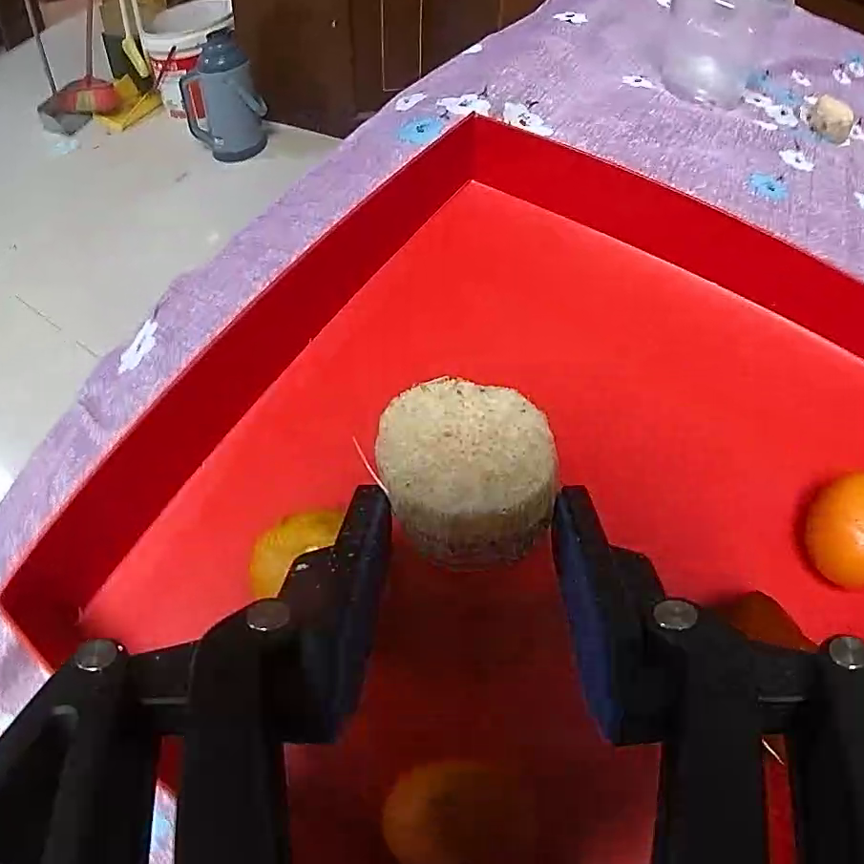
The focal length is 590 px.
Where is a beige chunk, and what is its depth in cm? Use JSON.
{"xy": [465, 453], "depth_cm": 10.5}
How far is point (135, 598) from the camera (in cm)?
13.0
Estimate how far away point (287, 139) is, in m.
1.559
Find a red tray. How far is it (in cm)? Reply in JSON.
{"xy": [709, 371], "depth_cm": 19.2}
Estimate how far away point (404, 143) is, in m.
0.260
